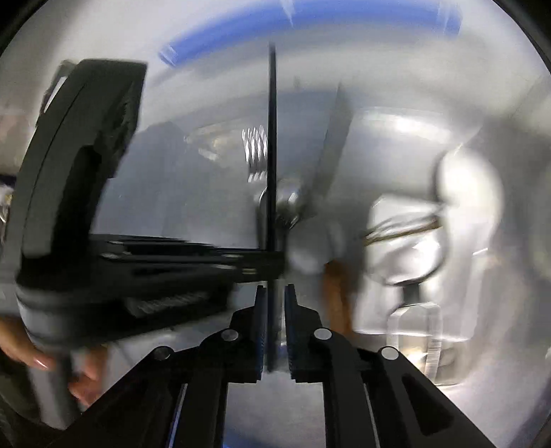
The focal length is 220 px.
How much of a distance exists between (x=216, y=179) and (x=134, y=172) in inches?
6.50

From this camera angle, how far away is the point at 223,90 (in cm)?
23.1

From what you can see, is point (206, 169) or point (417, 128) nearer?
point (417, 128)

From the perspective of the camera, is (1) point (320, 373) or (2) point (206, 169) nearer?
(1) point (320, 373)

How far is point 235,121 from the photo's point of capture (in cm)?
22.6

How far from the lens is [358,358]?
6.8cm

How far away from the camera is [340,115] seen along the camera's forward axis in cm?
18.9

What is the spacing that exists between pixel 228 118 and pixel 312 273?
0.191m

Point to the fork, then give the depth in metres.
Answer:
[256,150], 0.217 metres

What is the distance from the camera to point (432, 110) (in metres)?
0.156

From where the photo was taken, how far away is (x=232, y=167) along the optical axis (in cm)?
22.7

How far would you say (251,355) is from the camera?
0.072 m

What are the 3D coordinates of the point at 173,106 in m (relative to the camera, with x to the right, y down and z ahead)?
(-0.145, -0.172, 0.259)

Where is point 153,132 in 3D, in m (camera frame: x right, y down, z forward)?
(-0.181, -0.140, 0.272)

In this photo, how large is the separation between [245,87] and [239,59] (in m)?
0.055

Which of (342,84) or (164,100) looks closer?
(342,84)

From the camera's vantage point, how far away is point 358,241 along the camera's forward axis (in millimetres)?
180

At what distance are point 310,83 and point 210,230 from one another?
0.195 metres
